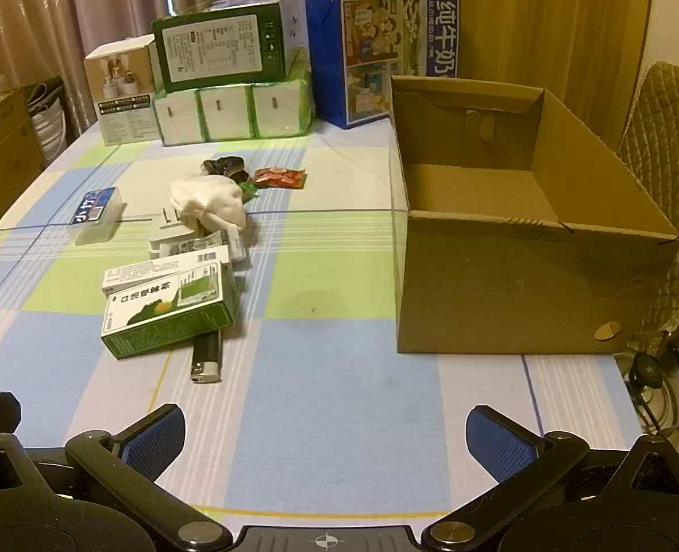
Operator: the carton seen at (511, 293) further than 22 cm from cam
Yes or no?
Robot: yes
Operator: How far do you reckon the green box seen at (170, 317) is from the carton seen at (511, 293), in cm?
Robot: 26.3
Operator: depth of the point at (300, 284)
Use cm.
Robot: 41.1
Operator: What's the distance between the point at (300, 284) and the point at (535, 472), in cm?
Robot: 35.0
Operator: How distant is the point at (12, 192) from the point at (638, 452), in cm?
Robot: 160.3
